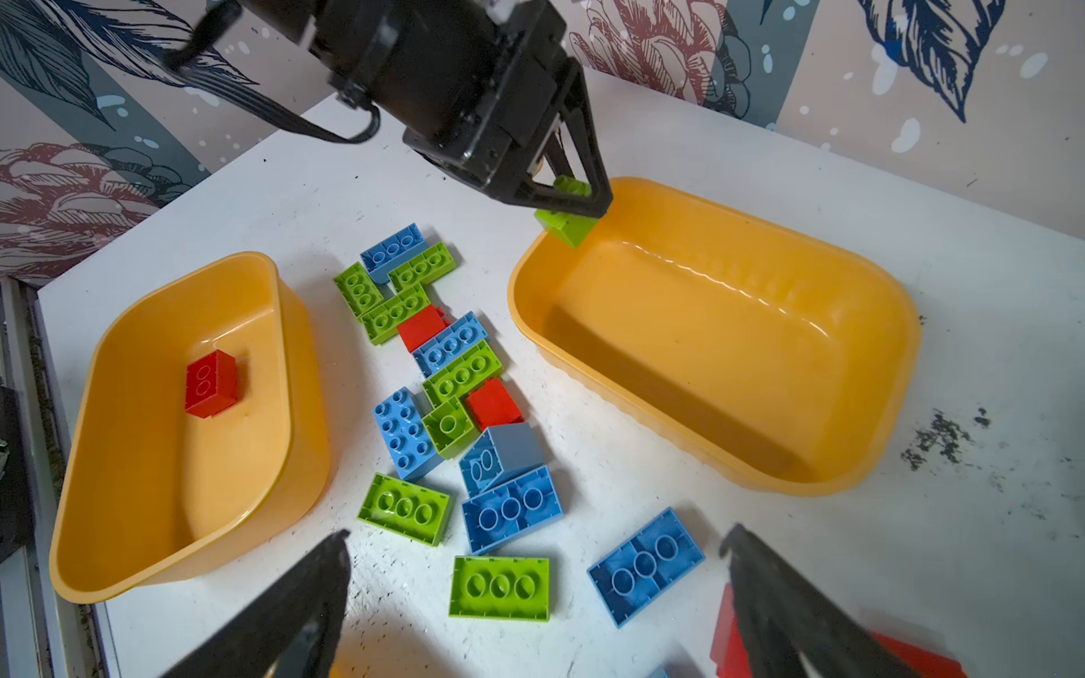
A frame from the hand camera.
Prompt: How far is it from the blue lego at column 503, row 455 over to the green lego at column 499, row 587?
Response: 77mm.

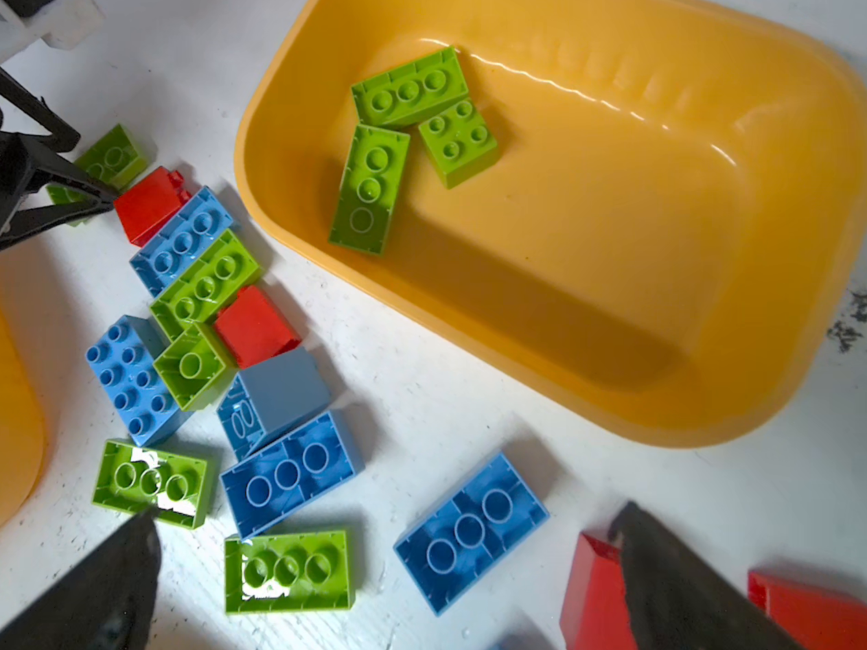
Prompt: How far is it from the blue lego at column 276, row 395 over to the blue brick at column 491, row 513?
Response: 111mm.

